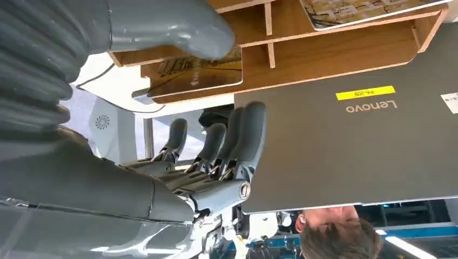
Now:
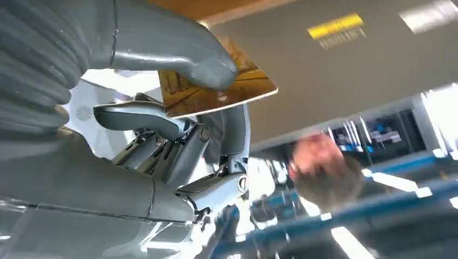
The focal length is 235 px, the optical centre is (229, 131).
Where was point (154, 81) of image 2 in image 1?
[170, 108]
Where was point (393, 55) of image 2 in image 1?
[427, 135]
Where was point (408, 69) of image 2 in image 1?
[445, 155]
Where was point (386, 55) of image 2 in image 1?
[420, 133]
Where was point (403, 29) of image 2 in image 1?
[442, 108]
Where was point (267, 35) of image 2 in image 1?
[290, 88]
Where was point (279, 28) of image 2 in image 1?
[304, 83]
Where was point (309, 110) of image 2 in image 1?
[323, 180]
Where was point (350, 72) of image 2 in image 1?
[376, 145]
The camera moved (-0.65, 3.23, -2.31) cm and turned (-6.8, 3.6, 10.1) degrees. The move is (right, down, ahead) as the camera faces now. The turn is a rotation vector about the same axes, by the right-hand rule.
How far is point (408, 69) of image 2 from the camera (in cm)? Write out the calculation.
Match in image 1: (445, 155)
Lens distortion: small
With the camera's turn undone = (445, 155) rotated by (6.8, -3.6, -10.1) degrees = (419, 92)
Shift in y = 92 - 69 = 23 px
Pixels from centre = 92 - 131 = -39 px
Depth = (focal length * move down - pixels from centre * move ahead) / shift = (235 * 3.23 - (-39) * (-2.31)) / 23 = (759.05 - 90.09) / 23 = 668.96 / 23 = 29.1 cm
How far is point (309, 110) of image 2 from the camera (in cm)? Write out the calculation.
Match in image 1: (323, 180)
Lens distortion: small
With the camera's turn undone = (323, 180) rotated by (6.8, -3.6, -10.1) degrees = (310, 136)
Shift in y = 136 - 110 = 26 px
Pixels from centre = 136 - 131 = 5 px
Depth = (focal length * move down - pixels from centre * move ahead) / shift = (235 * 3.23 - 5 * (-2.31)) / 26 = (759.05 - (-11.55)) / 26 = 770.6 / 26 = 29.6 cm
